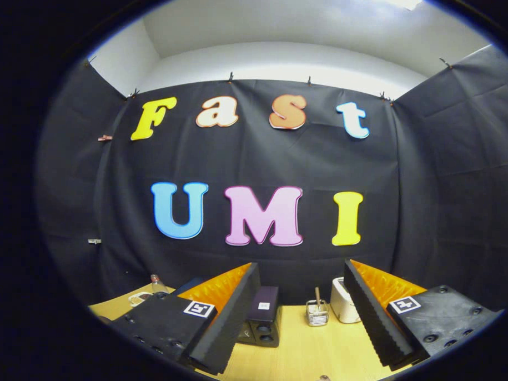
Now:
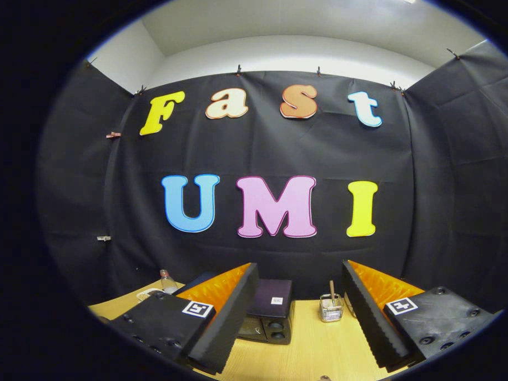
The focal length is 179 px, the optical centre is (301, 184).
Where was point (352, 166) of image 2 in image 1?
[338, 177]
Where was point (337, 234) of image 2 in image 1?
[323, 243]
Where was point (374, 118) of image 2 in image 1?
[361, 129]
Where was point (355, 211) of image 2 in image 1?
[340, 221]
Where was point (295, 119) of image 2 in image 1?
[284, 130]
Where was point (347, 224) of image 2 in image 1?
[332, 233]
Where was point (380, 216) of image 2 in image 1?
[365, 226]
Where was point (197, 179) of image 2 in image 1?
[187, 187]
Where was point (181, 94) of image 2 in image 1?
[173, 100]
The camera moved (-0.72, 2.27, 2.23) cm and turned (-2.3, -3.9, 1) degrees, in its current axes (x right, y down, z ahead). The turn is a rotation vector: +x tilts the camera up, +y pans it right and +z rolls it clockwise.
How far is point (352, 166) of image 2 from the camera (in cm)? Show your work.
Match in image 1: (338, 177)
Lens distortion: small
Corrected for the turn = (338, 177) rotated by (2.3, 3.9, -1) degrees = (351, 169)
Shift in y = 169 − 166 = 3 px, too small to triangulate
Depth by eye ≈ 88.7 cm
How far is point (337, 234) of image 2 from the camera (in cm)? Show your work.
Match in image 1: (323, 243)
Lens distortion: too large to triangulate
Depth by eye ≈ 83.8 cm
